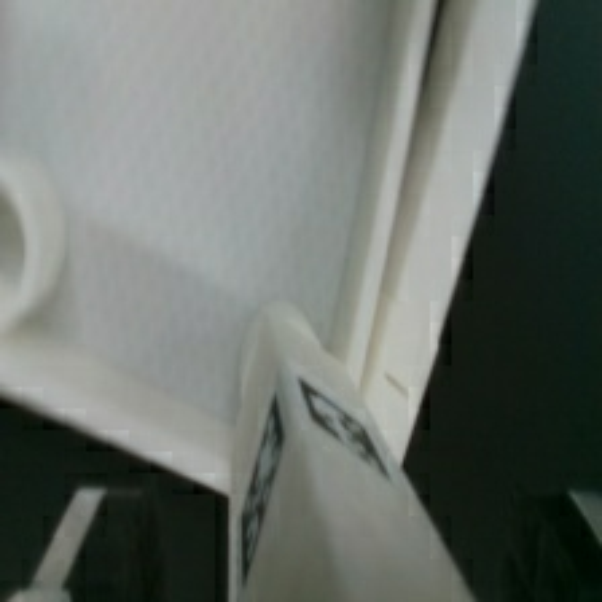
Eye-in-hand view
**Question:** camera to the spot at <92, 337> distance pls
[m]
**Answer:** 0.168 meters.

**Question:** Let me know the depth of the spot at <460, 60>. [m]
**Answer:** 0.152 meters.

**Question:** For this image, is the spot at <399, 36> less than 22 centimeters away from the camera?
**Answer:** Yes.

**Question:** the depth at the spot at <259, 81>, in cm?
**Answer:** 16.9 centimeters.

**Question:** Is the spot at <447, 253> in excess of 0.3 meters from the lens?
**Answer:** No.

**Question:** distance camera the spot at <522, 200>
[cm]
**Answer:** 19.2 centimeters.

